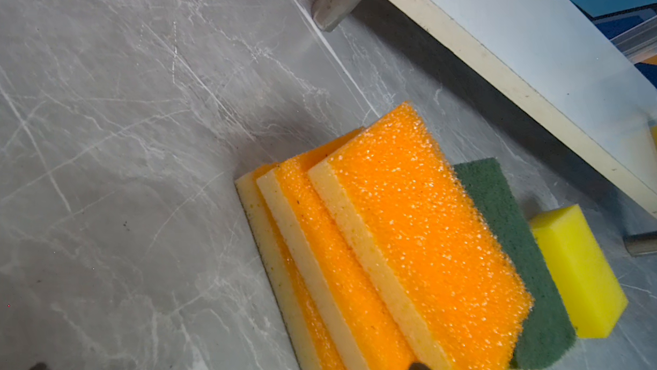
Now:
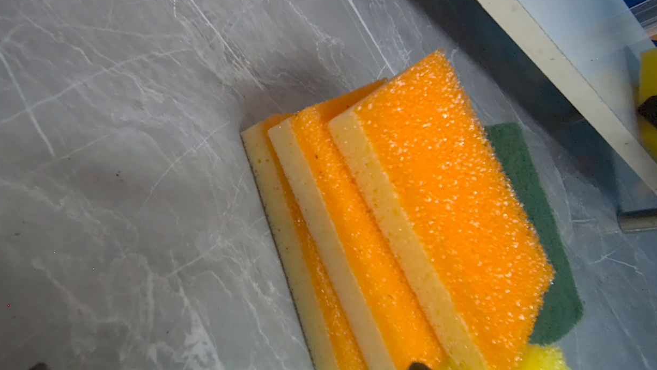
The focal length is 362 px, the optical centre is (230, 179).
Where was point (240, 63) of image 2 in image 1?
[233, 118]
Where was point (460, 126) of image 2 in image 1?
[430, 168]
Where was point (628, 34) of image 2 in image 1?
[608, 65]
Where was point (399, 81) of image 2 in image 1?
[368, 133]
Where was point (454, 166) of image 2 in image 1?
[424, 205]
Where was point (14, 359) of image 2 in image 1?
out of view
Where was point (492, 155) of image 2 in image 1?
[463, 192]
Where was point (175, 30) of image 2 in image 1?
[174, 95]
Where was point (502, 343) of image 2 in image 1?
[479, 369]
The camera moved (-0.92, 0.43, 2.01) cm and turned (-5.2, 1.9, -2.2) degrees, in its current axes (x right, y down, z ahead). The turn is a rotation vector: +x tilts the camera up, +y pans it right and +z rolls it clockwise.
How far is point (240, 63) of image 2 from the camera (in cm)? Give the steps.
Match in image 1: (233, 118)
Lens distortion: small, but non-square pixels can throw off triangulation
Depth by eye: about 19.0 cm
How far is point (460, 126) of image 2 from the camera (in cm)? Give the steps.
Match in image 1: (430, 168)
Lens distortion: small
With the camera's turn undone = (430, 168) rotated by (5.2, -1.9, 2.2) degrees = (417, 143)
Parallax in x = 417 - 460 = -43 px
Pixels from centre = 417 - 230 = 187 px
Depth = (focal length * move right - pixels from centre * move ahead) / parallax = (362 * (-0.92) - 187 * 2.01) / (-43) = (-333.04 - 375.87) / (-43) = -708.91 / (-43) = 16.5 cm
